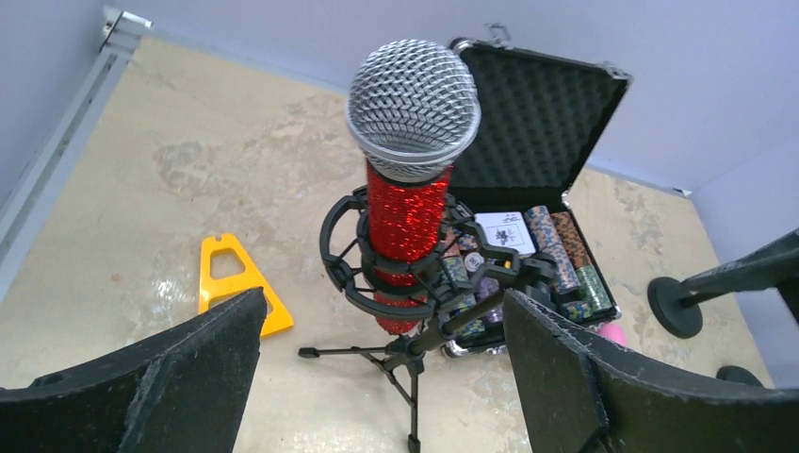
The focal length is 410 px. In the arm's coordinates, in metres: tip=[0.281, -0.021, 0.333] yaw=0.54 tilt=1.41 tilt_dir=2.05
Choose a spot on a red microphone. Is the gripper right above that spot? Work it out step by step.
Red microphone: pixel (412, 99)
Going straight down, the gripper lands at: (278, 414)
Offset right in the image ≈ -0.005 m (measured parallel to the ground, though from here the point appears right of the landing spot)
Offset up in the image ≈ 0.060 m
Image right, in the arm's axes = (cos(yaw), sin(yaw)) = (cos(0.54), sin(0.54)) = (0.858, 0.514)
Image up, in the arm's axes = (-sin(yaw), cos(yaw)) = (-0.514, 0.858)
Move = offset right · image right + offset up · image up = -0.005 · (0.858, 0.514) + 0.060 · (-0.514, 0.858) = (-0.035, 0.049) m
New position = tip + move = (0.281, -0.021) + (-0.035, 0.049) = (0.246, 0.028) m
Length of the move = √((-0.035)² + 0.049²) = 0.060 m
Lined up (within 0.02 m)? 0.060 ≥ 0.02, so no
